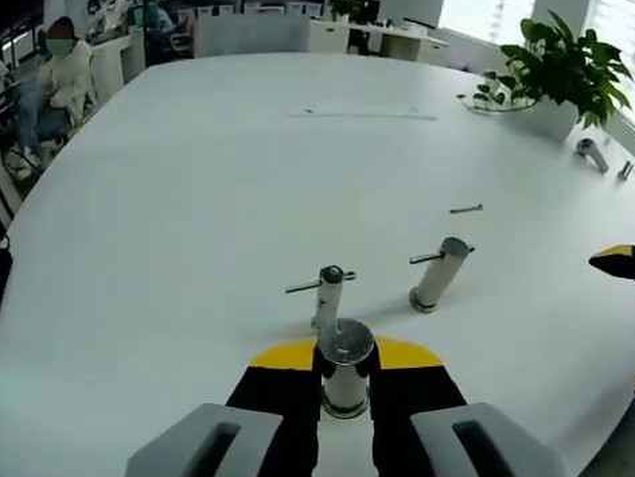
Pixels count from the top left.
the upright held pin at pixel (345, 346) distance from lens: 94 millimeters.
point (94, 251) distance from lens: 221 millimeters.
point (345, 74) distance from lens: 664 millimeters.
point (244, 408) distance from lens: 69 millimeters.
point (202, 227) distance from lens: 256 millimeters.
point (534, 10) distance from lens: 1386 millimeters.
